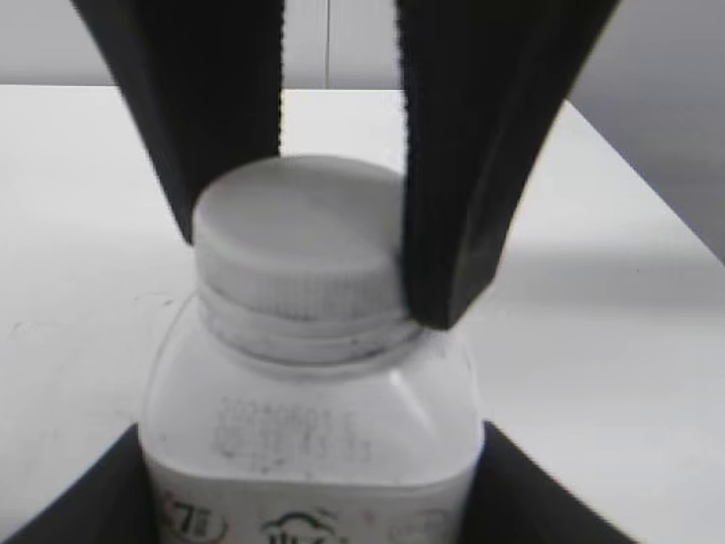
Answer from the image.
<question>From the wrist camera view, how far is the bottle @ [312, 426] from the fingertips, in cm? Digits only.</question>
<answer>2.6</answer>
